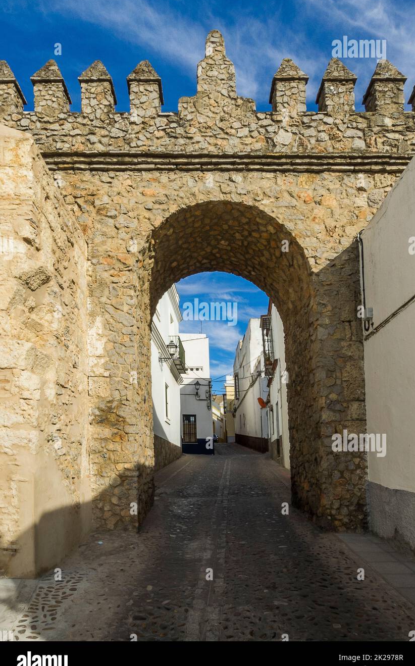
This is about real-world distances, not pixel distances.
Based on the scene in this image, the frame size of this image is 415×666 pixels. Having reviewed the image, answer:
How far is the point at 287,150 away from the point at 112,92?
250cm

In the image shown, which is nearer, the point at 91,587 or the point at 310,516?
the point at 91,587

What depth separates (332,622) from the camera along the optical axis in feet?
11.3

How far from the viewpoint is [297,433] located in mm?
7379

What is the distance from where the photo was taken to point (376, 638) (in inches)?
126

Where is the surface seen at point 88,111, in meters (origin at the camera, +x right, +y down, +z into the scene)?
(-1.59, -2.97, 6.60)

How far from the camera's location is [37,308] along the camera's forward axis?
459 cm

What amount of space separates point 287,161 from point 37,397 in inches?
174

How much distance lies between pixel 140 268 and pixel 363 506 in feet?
13.3

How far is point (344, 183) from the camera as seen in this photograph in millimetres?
6572

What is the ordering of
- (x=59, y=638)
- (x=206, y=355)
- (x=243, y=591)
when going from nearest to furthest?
(x=59, y=638) → (x=243, y=591) → (x=206, y=355)

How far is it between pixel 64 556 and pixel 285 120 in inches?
232

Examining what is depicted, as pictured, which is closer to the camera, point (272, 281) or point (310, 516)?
point (310, 516)

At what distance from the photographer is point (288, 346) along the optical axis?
8078 mm

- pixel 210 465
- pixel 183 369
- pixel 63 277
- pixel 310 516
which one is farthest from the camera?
pixel 183 369

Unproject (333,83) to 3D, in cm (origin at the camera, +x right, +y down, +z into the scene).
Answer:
(172, -340, 669)

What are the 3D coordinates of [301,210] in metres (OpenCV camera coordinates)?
(1.24, -1.61, 6.48)

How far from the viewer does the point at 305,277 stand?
658cm

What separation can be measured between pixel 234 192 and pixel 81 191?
2.01 metres

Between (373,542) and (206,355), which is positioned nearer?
(373,542)

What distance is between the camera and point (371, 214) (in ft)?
21.3

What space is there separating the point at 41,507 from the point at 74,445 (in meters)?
1.08

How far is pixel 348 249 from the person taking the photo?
21.0 feet
